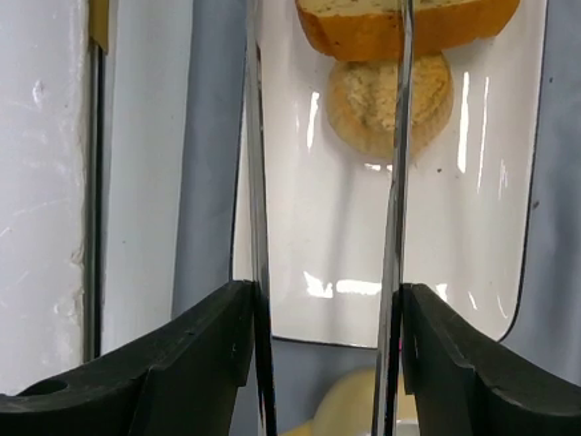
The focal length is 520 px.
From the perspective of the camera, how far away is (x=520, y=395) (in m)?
0.07

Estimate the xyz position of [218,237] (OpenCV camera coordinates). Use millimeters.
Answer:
(-39, 11, 296)

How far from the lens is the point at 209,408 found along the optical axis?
0.11 meters

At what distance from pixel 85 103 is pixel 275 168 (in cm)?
11.3

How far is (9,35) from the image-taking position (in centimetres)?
30.2

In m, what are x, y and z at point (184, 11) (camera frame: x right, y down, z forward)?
(-0.058, -0.115, 0.298)

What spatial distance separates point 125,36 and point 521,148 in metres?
0.23

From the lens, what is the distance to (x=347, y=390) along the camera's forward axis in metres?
0.26

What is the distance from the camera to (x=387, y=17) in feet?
0.73

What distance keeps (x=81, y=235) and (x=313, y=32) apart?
6.73 inches

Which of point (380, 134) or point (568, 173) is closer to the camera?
point (380, 134)

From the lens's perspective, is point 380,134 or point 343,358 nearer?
point 380,134

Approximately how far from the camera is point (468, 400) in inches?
2.82

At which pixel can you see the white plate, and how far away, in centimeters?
(468, 218), 28.0 centimeters

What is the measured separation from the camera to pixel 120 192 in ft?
1.00

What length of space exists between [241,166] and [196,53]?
70mm

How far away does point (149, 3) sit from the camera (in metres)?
0.30
